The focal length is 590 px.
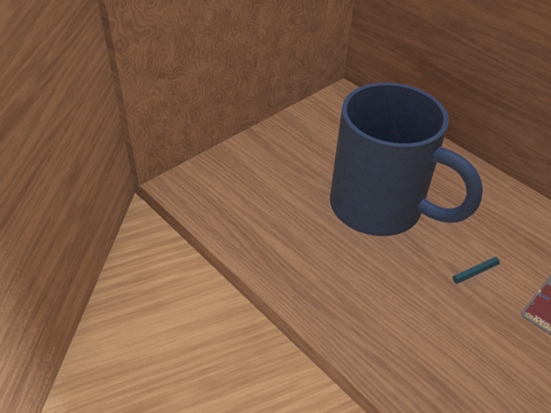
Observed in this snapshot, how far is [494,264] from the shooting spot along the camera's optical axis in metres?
0.39

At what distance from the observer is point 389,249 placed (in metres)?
0.41

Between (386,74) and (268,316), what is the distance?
0.25 metres

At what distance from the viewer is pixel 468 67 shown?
445mm

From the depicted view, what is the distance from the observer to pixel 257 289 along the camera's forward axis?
0.38m

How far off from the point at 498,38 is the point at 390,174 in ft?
0.45

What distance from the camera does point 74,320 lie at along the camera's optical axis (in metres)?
0.36

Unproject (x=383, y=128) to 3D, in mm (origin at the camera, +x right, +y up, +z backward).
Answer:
(79, 57, -429)

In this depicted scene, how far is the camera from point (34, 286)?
304mm

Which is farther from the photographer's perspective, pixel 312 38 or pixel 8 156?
pixel 312 38

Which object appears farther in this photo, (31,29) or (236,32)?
(236,32)

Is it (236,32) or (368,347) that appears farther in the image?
(236,32)

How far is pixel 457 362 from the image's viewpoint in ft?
1.14

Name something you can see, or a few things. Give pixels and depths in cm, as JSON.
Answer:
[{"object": "mug", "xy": [391, 171], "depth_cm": 37.1}]

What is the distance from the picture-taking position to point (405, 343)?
0.35 metres

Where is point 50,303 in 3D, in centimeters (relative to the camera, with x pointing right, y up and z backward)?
(-12.4, -5.4, -32.6)

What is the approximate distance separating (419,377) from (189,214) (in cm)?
19.2

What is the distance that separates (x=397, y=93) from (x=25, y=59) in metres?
0.24
